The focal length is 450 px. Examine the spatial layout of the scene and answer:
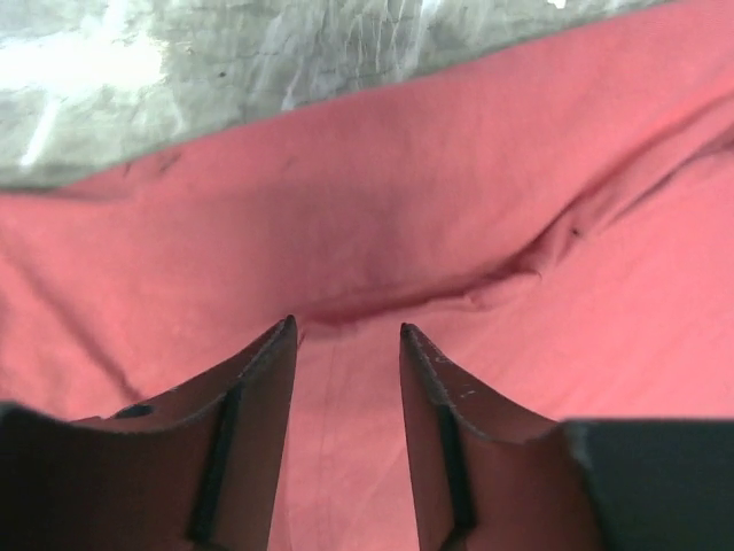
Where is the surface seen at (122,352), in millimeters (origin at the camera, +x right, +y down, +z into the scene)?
(-89, 27, 163)

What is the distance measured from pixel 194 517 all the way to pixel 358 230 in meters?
0.121

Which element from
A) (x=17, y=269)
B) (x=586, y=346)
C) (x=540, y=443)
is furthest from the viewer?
(x=586, y=346)

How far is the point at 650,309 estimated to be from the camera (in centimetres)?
24.4

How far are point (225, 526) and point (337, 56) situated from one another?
0.465 feet

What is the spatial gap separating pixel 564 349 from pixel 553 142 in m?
0.113

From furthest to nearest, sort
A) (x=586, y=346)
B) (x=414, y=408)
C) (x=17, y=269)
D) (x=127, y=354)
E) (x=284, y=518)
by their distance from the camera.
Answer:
(x=586, y=346) → (x=284, y=518) → (x=127, y=354) → (x=17, y=269) → (x=414, y=408)

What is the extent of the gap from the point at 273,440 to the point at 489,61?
5.76 inches

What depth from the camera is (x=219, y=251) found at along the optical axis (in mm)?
159

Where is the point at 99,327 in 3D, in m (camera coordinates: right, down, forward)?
(-0.094, 0.017, 0.157)

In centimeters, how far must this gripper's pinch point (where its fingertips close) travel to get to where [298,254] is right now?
3.8

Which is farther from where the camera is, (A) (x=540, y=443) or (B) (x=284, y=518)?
(B) (x=284, y=518)

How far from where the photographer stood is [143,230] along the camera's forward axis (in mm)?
148

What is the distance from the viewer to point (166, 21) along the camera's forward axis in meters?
0.135

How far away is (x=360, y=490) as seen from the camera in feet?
0.749

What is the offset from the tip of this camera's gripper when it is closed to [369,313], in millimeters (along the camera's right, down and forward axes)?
(8, -3, 40)

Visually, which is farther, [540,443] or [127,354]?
[127,354]

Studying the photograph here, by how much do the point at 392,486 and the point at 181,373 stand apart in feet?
0.420

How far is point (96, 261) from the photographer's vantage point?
0.480ft

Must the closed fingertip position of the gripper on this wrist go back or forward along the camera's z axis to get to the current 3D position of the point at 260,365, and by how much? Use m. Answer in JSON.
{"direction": "back", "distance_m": 0.047}

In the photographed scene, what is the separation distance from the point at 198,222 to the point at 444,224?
0.092 meters

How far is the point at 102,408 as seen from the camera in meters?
0.166

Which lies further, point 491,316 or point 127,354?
point 491,316

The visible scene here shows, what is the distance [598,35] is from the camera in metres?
0.169

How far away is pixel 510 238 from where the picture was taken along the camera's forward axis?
0.190 meters

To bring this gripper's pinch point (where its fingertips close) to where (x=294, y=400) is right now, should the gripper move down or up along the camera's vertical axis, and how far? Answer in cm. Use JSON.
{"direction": "down", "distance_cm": 3.5}

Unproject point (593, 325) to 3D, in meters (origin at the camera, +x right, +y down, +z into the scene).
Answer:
(0.120, 0.025, 0.235)
